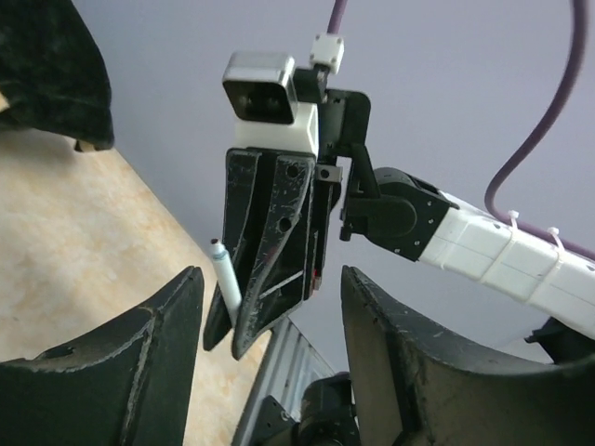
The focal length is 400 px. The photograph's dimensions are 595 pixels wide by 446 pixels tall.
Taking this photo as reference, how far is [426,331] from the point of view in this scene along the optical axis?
0.088 metres

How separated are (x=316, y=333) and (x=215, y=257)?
2.042 feet

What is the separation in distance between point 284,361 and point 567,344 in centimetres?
41.1

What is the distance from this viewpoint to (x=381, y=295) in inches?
4.37

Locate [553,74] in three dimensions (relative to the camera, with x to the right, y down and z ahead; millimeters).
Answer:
(363, -211, 590)

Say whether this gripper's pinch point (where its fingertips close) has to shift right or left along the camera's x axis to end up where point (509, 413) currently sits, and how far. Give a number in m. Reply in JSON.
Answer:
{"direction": "right", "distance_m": 0.036}

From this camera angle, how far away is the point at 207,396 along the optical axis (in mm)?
480

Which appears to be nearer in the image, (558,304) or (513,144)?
(558,304)

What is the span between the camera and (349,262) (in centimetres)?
73.2

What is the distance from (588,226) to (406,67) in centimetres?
37.2

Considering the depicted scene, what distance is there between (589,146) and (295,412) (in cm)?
58.7

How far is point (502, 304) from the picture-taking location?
70.3 cm

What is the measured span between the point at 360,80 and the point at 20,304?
0.541 m

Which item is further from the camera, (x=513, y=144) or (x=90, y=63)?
(x=513, y=144)

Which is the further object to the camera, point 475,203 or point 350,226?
point 475,203

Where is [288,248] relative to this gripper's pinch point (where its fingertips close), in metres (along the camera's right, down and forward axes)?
(0.004, -0.003, 0.115)

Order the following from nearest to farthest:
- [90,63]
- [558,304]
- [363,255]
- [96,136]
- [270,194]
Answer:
[270,194] < [558,304] < [90,63] < [96,136] < [363,255]

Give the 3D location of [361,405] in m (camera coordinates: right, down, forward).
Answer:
(0.018, 0.051, 0.113)

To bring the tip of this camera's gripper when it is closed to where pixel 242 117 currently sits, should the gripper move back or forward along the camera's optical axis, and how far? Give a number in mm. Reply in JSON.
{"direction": "forward", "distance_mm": 109}

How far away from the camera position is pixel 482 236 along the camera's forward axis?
0.334m

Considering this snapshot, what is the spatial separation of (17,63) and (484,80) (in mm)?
591

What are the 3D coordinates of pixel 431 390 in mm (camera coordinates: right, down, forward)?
(21, 27, 65)

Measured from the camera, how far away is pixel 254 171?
25.0 cm

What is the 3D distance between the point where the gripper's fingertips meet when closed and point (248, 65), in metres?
0.144

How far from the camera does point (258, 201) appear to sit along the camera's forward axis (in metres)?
0.254

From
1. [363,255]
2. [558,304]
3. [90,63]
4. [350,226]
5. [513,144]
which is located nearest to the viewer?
[350,226]

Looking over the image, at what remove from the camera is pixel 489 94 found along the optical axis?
2.006 ft
